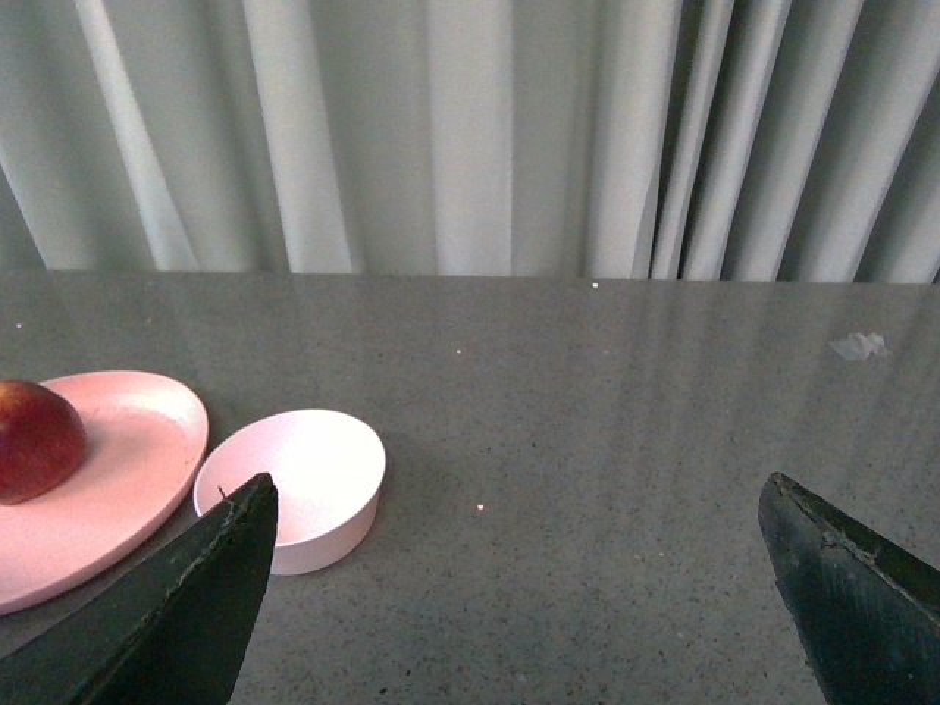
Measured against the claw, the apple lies left.
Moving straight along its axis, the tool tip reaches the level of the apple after 24.5 centimeters.
